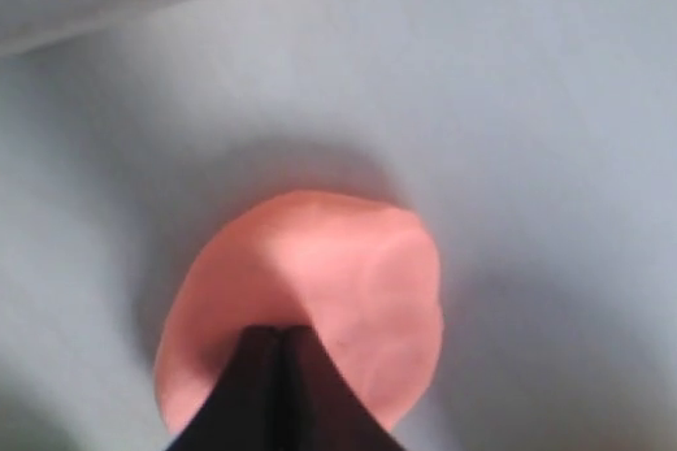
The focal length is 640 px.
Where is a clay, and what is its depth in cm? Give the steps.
Pixel: (342, 265)
Endpoints: (170, 312), (440, 309)
Size in pixels = sqrt((440 - 170)**2 + (312 - 309)**2) = 270 px
Physical size ~ 5.0 cm
Distance = focal length * physical size / size in pixels = 640 * 5.0 / 270 = 11.9 cm
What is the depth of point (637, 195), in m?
0.117
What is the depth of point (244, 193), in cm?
12.0
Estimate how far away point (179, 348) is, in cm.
11.8
